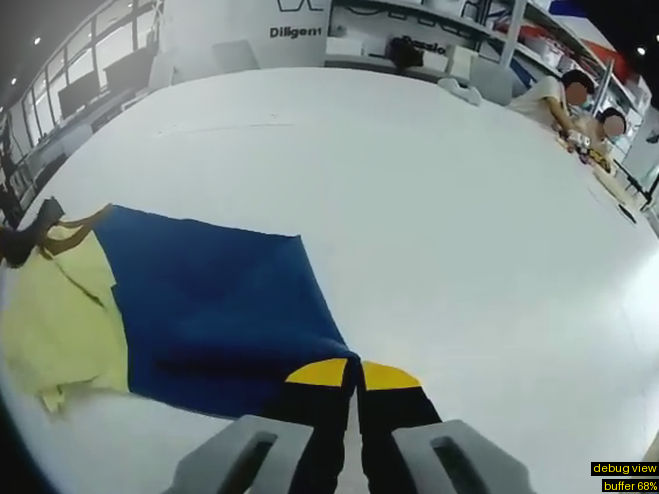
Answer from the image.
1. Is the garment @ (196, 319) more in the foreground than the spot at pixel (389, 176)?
yes
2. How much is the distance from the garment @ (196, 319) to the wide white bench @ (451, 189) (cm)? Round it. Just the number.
27
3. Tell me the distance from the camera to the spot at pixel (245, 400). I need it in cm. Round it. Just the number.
10
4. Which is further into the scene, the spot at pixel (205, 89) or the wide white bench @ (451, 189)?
spot at pixel (205, 89)
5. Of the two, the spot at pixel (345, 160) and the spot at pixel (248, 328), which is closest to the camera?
spot at pixel (248, 328)
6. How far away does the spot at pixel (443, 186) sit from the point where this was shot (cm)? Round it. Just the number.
24
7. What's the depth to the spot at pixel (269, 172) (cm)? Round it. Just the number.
24
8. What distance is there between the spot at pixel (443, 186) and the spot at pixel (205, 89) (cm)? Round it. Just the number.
70
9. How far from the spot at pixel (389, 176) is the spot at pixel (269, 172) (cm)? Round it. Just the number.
13
